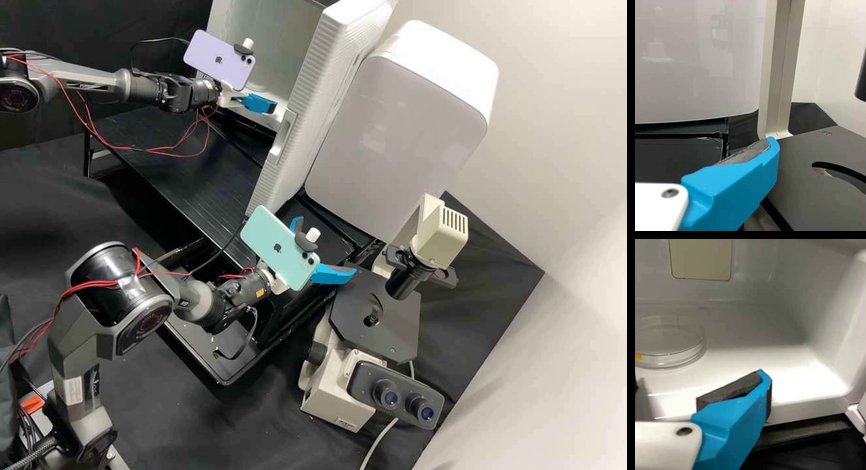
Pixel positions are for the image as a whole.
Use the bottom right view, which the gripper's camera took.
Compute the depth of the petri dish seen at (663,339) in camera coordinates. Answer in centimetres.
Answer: Roughly 26.4 centimeters
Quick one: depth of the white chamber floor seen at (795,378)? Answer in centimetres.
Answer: Roughly 24.0 centimeters
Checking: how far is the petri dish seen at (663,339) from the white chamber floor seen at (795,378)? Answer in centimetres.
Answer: Roughly 16.4 centimeters
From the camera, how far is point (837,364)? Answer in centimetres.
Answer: Roughly 24.2 centimeters
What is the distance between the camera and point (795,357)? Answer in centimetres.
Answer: Roughly 27.4 centimeters
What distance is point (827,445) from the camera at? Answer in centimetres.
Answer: Roughly 24.4 centimeters
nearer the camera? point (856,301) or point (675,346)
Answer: Point (856,301)
